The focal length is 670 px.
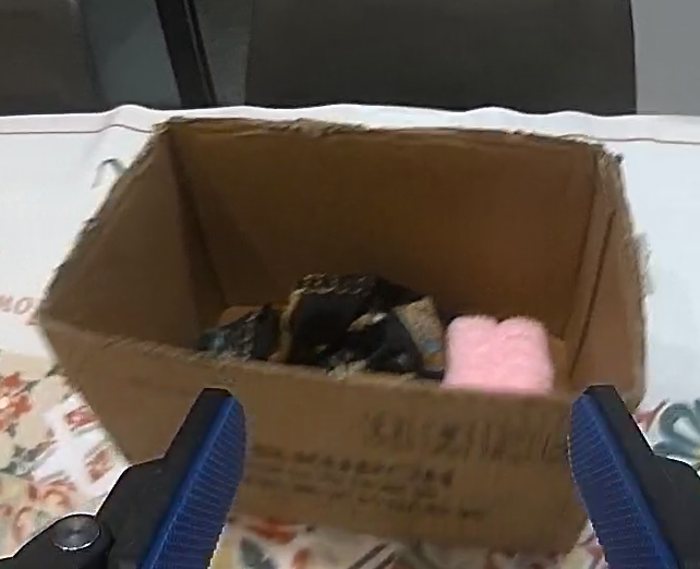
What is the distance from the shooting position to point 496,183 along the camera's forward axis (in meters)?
0.33

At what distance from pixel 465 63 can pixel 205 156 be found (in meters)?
0.34

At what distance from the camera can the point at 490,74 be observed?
59.9 cm

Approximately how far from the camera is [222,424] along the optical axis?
0.11 metres

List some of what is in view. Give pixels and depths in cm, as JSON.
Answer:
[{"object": "pink fluffy roll", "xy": [498, 352], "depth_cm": 33.1}, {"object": "black patterned cloth", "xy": [329, 329], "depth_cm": 34.8}, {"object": "open cardboard box", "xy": [449, 452], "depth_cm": 24.2}]

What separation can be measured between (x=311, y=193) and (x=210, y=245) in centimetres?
8.4

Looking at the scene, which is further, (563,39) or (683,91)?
(683,91)

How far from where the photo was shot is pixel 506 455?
23.5 cm

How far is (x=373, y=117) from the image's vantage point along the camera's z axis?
579mm

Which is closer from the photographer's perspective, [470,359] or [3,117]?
[470,359]

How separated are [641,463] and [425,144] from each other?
0.25 metres

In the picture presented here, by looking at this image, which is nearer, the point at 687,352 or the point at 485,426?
the point at 485,426

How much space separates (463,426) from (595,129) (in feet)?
1.34

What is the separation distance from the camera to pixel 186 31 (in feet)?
5.22

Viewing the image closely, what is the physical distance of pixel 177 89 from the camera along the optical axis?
1.79m

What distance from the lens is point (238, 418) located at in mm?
122

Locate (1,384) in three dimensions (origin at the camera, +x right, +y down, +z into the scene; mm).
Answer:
(-247, 75, 429)

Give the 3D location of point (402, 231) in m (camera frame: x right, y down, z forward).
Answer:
(0.029, -0.029, 0.364)
